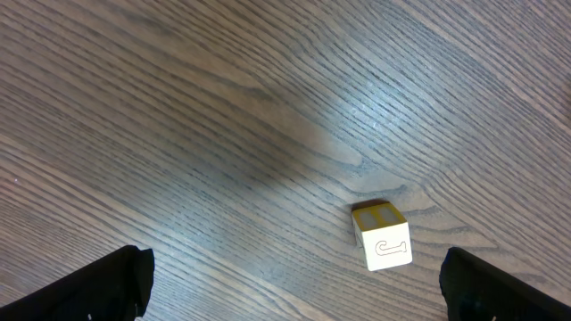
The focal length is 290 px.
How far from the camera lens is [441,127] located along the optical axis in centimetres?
19.3

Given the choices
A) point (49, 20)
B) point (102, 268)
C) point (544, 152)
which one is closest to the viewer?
point (102, 268)

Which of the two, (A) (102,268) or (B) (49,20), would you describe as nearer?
(A) (102,268)

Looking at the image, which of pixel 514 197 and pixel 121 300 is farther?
pixel 514 197

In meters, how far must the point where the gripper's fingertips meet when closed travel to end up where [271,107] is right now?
0.12

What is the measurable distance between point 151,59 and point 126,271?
137mm

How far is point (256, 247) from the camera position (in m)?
0.22

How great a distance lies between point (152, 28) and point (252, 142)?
91mm

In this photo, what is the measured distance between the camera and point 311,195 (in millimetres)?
206

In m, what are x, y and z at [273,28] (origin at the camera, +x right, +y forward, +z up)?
(-0.008, 0.174, 0.080)

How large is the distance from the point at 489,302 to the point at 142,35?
204 millimetres

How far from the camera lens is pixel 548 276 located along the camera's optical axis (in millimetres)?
229

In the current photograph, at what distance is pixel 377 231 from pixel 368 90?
0.09 meters

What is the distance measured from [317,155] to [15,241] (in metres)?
0.23

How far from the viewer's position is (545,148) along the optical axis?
0.651 feet

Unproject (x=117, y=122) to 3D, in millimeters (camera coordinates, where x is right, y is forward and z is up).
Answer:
(-111, 188, 25)

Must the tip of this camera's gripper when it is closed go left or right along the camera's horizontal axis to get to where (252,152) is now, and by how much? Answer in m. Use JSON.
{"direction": "left", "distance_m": 0.022}

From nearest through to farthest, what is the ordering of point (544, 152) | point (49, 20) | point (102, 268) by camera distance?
1. point (102, 268)
2. point (49, 20)
3. point (544, 152)

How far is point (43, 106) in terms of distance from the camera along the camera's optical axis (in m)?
0.18

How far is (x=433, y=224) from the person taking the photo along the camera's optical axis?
0.21m

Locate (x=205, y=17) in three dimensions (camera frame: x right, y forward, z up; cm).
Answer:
(-4.8, 17.2, 8.6)

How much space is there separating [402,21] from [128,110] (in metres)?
0.18

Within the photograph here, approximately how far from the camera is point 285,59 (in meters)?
0.18

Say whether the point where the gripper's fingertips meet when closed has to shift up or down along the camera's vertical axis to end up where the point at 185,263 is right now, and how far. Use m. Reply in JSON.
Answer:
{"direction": "down", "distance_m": 0.044}

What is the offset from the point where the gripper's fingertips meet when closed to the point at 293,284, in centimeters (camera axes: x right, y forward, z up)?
(0.6, 13.1, -6.3)

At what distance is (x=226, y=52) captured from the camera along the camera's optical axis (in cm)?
17.8

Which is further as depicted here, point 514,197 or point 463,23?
point 514,197
